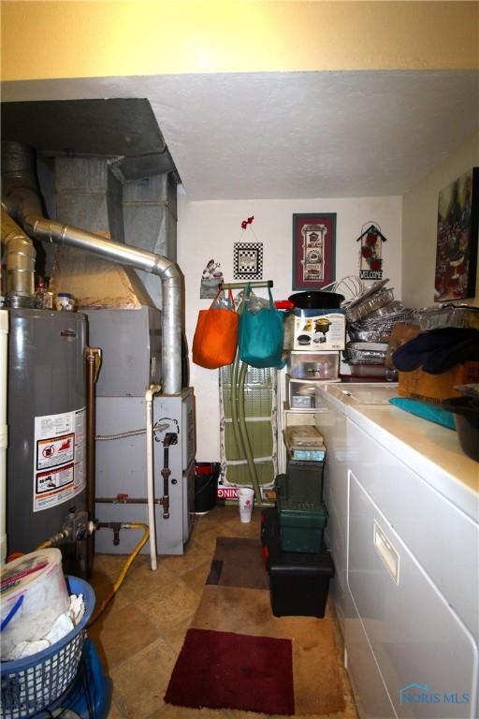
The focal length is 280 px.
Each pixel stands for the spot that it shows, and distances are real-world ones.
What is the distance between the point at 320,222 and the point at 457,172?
0.97 m

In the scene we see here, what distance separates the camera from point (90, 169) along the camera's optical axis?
6.82ft

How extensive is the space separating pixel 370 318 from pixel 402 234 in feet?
2.94

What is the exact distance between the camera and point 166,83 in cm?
130

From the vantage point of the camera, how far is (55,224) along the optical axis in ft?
5.73

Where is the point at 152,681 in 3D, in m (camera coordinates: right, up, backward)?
(-0.35, -1.31, -1.16)

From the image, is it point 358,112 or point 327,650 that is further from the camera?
point 358,112

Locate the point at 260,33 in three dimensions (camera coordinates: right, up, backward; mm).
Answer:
(90, 1389, -1208)

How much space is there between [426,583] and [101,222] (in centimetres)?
251

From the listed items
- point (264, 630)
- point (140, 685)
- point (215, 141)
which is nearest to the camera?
point (140, 685)

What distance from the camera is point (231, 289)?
2.46 m

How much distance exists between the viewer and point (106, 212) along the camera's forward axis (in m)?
2.07

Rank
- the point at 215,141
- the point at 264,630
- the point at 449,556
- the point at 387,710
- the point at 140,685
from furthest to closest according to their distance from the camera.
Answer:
1. the point at 215,141
2. the point at 264,630
3. the point at 140,685
4. the point at 387,710
5. the point at 449,556

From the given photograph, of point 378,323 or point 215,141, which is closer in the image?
point 215,141

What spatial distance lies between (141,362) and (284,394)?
125cm

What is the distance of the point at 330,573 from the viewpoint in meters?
1.33

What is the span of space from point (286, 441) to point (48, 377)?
1.33 m

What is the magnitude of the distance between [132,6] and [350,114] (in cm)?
112

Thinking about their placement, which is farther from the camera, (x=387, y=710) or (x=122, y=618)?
(x=122, y=618)

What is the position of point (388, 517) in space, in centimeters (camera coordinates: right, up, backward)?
(41, -43, -78)

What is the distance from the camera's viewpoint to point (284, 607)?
1427mm

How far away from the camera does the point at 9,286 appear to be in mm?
1370

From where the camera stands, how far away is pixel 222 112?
150 cm
